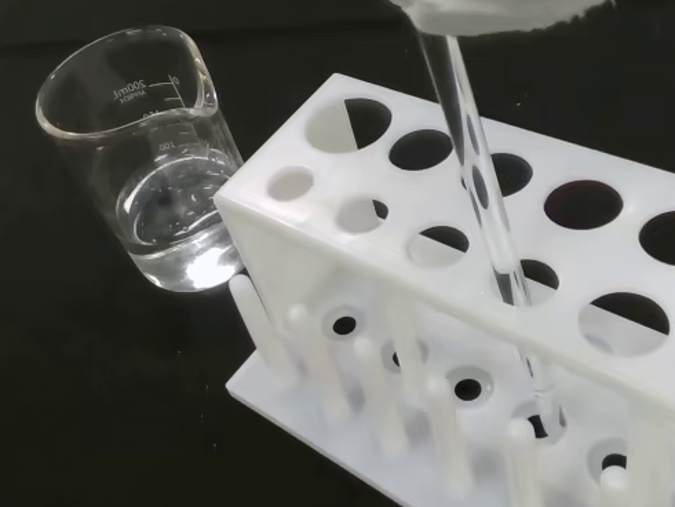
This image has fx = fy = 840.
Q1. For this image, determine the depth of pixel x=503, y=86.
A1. 42.4cm or so.

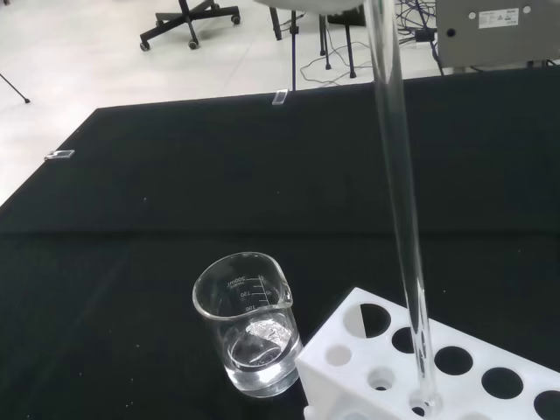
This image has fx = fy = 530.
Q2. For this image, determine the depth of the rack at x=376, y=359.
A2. 32.5cm or so.

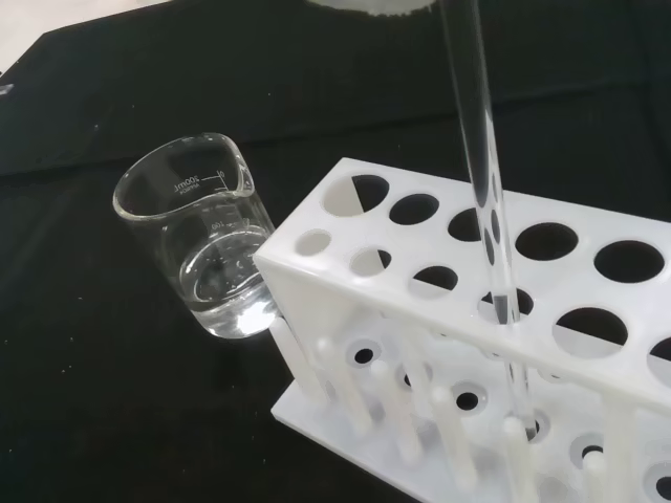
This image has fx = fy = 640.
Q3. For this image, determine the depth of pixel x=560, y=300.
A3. 21.4cm or so.

